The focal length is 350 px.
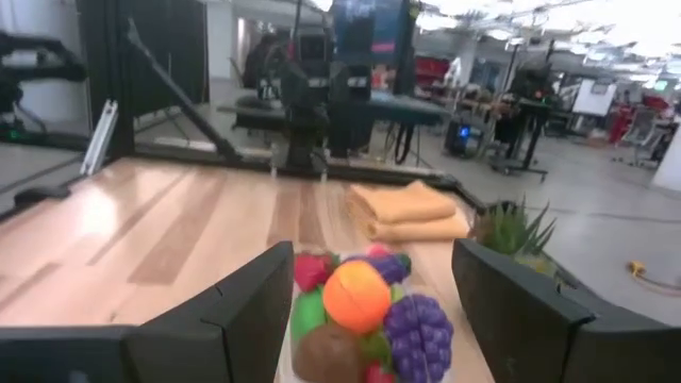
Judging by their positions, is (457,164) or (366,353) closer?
(366,353)

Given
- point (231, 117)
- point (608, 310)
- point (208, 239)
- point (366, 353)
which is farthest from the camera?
point (231, 117)

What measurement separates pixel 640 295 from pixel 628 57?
148.95 inches

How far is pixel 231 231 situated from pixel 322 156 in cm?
33.0

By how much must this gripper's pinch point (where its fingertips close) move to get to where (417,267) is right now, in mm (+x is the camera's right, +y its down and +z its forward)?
(94, 82, 367)

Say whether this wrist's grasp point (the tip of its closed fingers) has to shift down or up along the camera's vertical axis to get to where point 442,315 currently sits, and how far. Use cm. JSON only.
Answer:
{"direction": "down", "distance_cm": 6.7}

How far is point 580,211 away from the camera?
3.71 meters

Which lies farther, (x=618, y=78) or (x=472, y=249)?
(x=618, y=78)

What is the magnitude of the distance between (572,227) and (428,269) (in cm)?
350.6

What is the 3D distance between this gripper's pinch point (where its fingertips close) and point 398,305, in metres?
0.16

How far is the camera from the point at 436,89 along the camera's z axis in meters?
4.80

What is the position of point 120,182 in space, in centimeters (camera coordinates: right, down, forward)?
(-38.0, -2.0, 59.1)

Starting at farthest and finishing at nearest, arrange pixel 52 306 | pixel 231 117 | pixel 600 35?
pixel 600 35
pixel 231 117
pixel 52 306

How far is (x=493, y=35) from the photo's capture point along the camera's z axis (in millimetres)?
4539

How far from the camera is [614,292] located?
2.29 m

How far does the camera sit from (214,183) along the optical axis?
64.9 cm

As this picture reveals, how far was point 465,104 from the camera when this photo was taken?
4780 millimetres

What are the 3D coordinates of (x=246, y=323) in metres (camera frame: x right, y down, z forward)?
(-0.018, 0.025, 0.067)

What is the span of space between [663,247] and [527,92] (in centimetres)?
220.7

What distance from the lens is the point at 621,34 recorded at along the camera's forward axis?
174.55 inches

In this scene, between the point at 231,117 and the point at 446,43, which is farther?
the point at 446,43

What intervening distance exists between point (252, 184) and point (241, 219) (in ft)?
0.51

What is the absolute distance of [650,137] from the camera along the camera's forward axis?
4.80 metres

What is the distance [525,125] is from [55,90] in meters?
5.24

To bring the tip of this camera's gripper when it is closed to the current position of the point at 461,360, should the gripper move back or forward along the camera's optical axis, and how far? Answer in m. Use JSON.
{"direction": "forward", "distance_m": 0.219}

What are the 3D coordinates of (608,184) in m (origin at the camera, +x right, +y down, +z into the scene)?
(3.764, -0.137, 4.838)

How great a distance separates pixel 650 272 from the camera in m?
2.64
